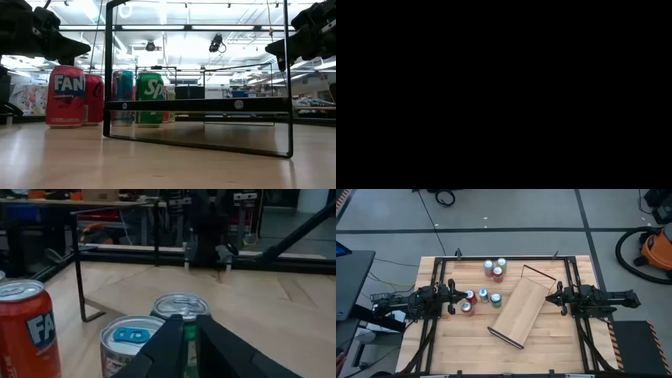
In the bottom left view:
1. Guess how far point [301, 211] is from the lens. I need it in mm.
Roughly 5079 mm
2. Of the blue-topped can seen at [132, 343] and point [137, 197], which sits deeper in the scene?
Point [137, 197]
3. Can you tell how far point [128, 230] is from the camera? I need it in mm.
Roughly 3559 mm
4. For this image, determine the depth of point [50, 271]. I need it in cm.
Roughly 67.0 cm
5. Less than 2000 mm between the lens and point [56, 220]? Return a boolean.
False
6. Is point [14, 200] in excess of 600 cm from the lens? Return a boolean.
False
